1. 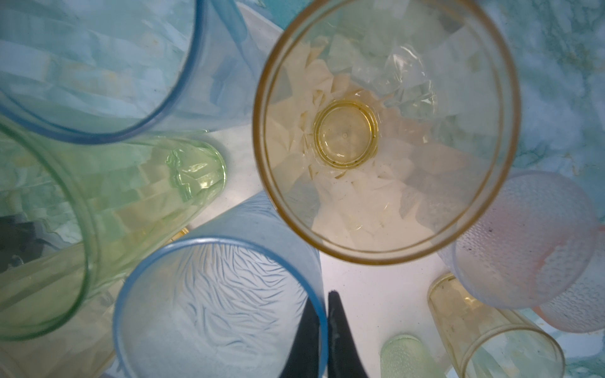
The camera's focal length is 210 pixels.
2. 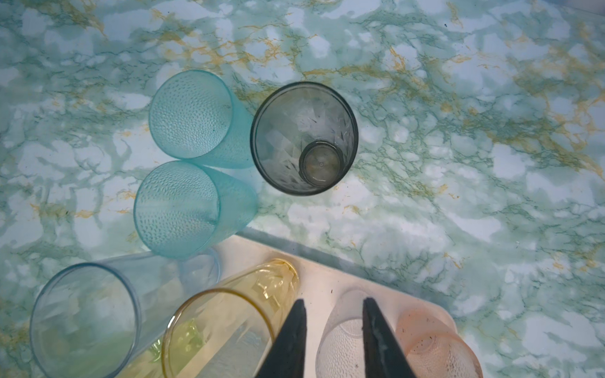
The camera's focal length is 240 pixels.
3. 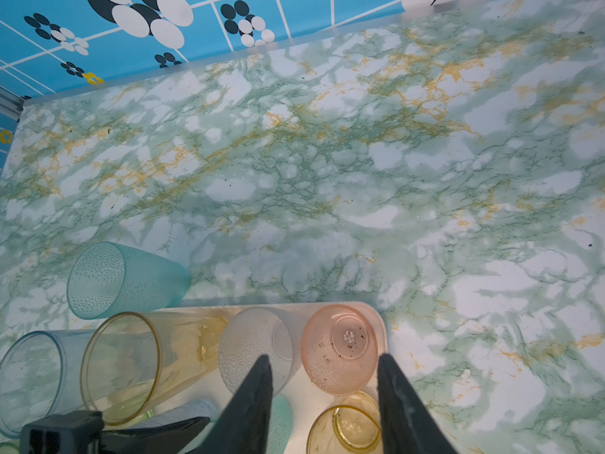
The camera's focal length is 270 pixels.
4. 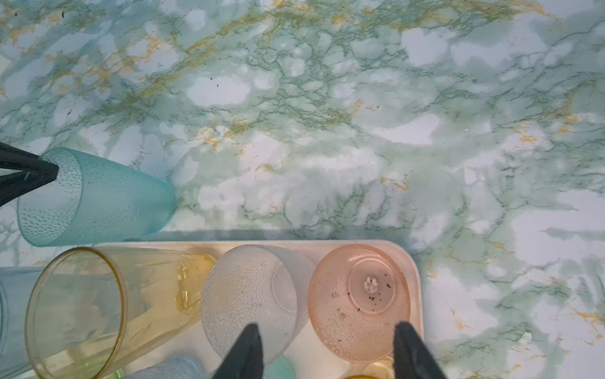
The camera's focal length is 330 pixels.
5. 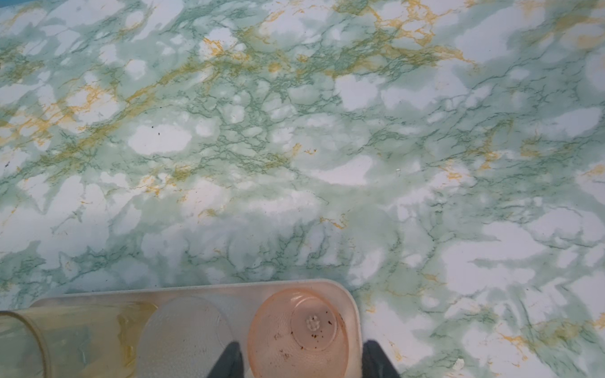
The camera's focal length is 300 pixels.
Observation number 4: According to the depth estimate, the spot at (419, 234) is 0.310 m from the camera.
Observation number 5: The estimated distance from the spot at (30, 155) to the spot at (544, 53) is 0.625 m.
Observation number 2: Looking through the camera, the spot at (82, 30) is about 0.394 m away.
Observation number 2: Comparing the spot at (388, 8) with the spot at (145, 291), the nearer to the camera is the spot at (145, 291).
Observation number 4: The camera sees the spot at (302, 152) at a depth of 0.357 m.
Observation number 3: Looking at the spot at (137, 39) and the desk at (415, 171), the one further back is the spot at (137, 39).
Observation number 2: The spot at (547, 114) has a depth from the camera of 0.262 m.
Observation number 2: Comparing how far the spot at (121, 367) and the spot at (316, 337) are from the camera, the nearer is the spot at (121, 367).
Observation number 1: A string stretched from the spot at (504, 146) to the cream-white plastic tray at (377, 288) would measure 0.203 m.
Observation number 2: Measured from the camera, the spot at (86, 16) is 0.394 m away.
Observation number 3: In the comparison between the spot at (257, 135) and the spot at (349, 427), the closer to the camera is the spot at (349, 427).
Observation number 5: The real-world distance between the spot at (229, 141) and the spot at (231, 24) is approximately 0.150 m.
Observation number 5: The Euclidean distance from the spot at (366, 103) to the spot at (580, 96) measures 0.200 m.
